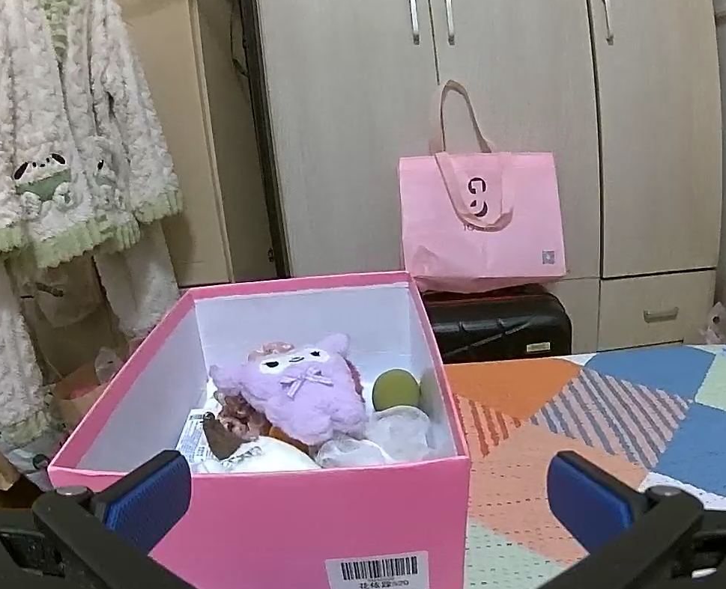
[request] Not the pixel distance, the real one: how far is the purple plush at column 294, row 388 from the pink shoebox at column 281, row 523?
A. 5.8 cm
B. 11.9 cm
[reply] B. 11.9 cm
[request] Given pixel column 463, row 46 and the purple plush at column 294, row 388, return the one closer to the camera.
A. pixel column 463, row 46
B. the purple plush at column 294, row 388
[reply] B. the purple plush at column 294, row 388
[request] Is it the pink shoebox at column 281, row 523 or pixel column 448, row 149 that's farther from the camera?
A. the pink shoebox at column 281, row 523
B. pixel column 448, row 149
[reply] B. pixel column 448, row 149
